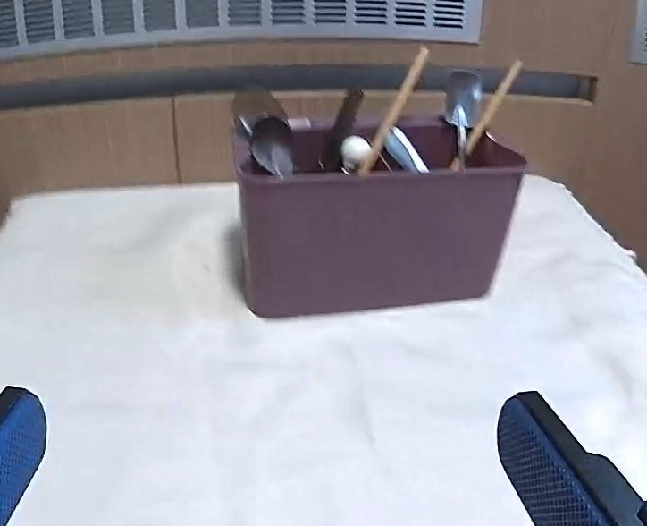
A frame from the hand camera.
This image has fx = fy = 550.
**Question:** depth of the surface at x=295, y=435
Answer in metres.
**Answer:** 0.285 m

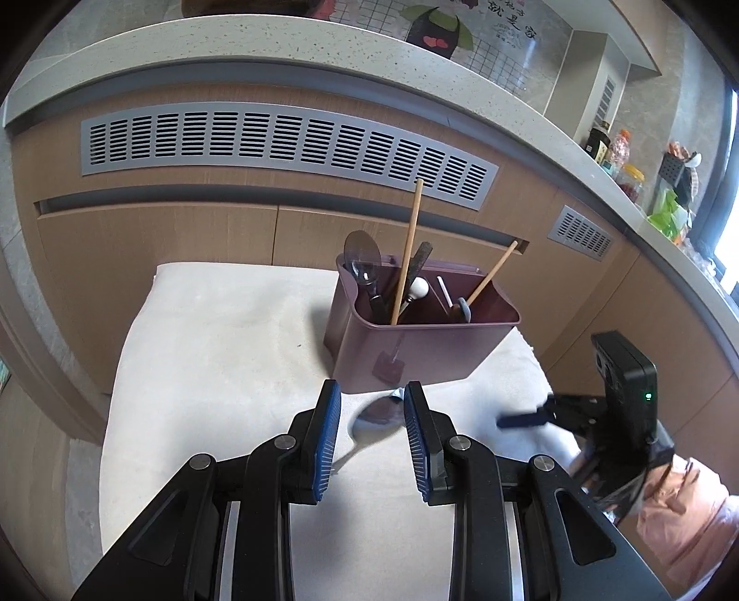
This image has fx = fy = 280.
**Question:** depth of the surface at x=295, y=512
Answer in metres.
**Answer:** 0.177 m

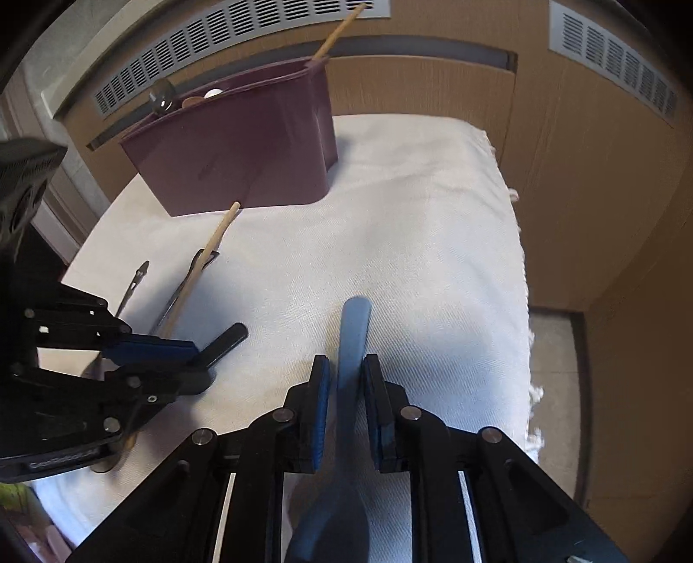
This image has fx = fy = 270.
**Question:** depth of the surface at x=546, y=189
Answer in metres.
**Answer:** 0.304 m

